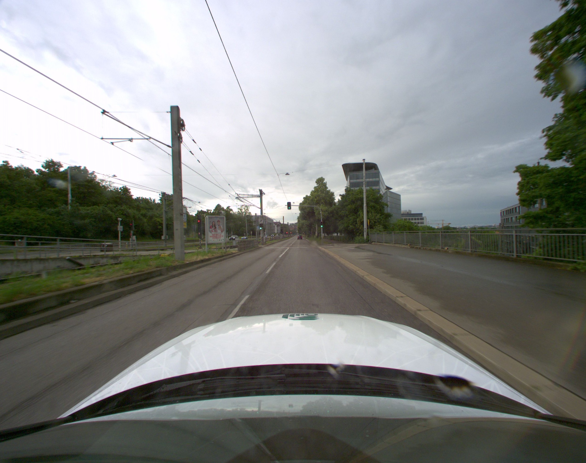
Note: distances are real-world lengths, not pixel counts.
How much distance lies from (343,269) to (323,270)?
77cm

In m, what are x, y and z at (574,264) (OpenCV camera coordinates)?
(9.00, 1.11, 7.11)

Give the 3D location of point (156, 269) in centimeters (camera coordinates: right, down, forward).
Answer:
(-492, 135, 765)

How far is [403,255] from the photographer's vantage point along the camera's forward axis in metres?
13.0

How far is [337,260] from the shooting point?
11741mm

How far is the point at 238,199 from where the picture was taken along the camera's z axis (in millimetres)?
32458

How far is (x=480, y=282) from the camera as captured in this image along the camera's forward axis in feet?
19.2

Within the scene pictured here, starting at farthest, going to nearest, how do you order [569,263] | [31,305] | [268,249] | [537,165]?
[268,249] → [537,165] → [569,263] → [31,305]

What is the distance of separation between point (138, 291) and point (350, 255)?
1033 centimetres

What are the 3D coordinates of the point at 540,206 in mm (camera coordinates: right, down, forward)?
(12681, -1190, 11426)

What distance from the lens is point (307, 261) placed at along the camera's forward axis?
11538 millimetres

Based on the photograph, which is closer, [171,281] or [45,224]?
[171,281]

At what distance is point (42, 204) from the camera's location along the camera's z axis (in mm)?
38095

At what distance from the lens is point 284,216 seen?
76485 mm

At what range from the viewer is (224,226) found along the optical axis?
1575cm

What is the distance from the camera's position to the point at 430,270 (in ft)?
26.2

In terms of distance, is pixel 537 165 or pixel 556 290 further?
pixel 537 165

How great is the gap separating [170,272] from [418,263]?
1018cm

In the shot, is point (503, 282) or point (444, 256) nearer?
point (503, 282)

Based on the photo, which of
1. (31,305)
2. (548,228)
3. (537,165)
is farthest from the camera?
(537,165)

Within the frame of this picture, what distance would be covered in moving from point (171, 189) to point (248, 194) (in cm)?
2190

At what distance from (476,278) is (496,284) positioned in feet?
2.66

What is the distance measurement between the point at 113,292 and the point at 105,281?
455mm
